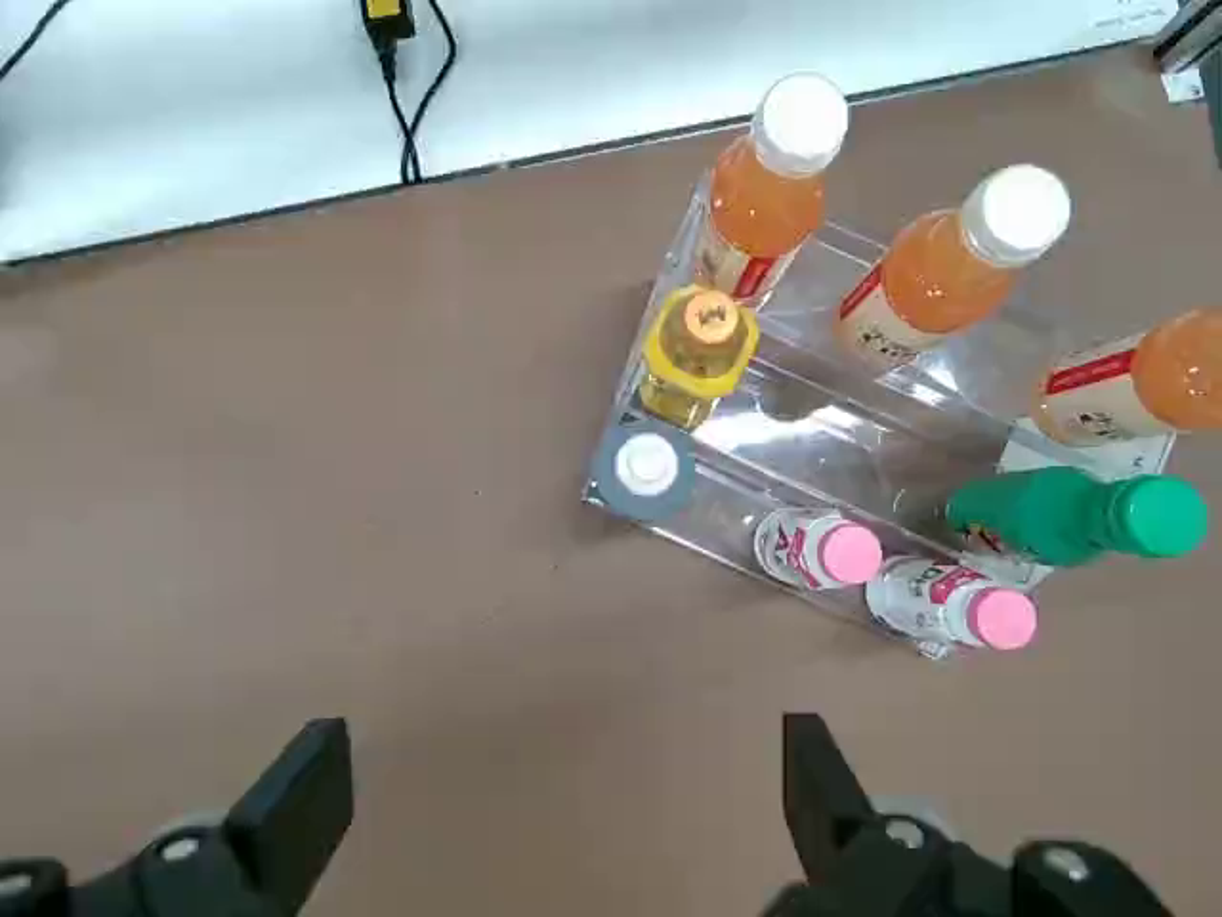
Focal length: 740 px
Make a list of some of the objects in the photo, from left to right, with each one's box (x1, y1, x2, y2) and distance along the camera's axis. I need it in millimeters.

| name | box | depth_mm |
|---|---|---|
| clear plastic tray | [607, 187, 1170, 590] | 665 |
| blue bottle white cap | [615, 432, 680, 497] | 465 |
| yellow bottle | [638, 287, 758, 430] | 390 |
| orange bottle | [695, 73, 848, 304] | 360 |
| white bottle pink cap | [817, 522, 882, 585] | 480 |
| orange bottle | [836, 164, 1071, 371] | 353 |
| green bottle | [947, 466, 1207, 565] | 456 |
| white bottle pink cap | [966, 588, 1037, 650] | 479 |
| orange bottle | [1033, 309, 1222, 445] | 383 |

